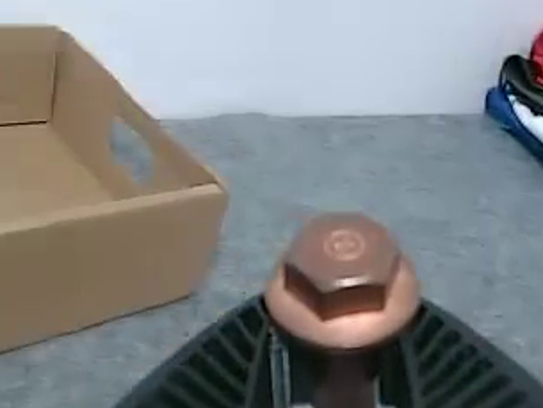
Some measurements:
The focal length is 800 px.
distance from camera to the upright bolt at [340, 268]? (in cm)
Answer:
Its depth is about 11.0 cm.
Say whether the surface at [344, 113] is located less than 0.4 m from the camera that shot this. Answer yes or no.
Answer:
No
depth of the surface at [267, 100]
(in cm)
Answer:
The camera is 63.0 cm from the surface at [267, 100].
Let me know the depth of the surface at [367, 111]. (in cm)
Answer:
About 68.4 cm.
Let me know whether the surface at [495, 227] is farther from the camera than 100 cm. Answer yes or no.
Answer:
No
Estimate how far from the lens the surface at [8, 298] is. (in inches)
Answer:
13.9 in or so.
